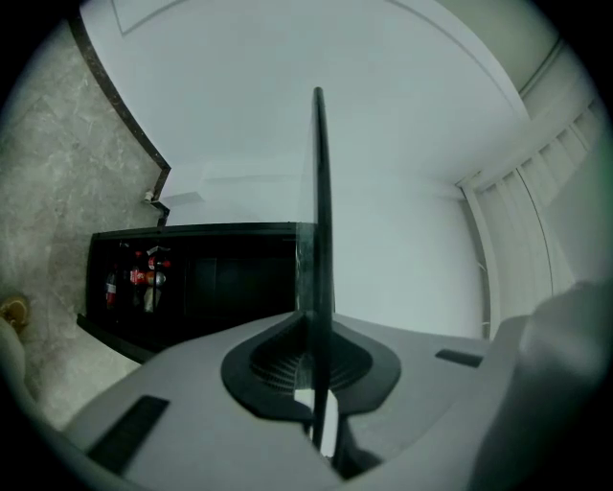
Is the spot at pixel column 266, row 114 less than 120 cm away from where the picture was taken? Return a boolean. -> true
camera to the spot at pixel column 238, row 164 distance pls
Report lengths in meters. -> 0.779 m
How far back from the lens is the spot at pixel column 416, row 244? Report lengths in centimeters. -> 85.1 cm
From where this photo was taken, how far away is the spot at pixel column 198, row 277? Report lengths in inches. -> 22.3 in
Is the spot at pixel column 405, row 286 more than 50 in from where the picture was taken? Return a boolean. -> false
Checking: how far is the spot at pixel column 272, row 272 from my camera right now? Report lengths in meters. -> 0.620 m
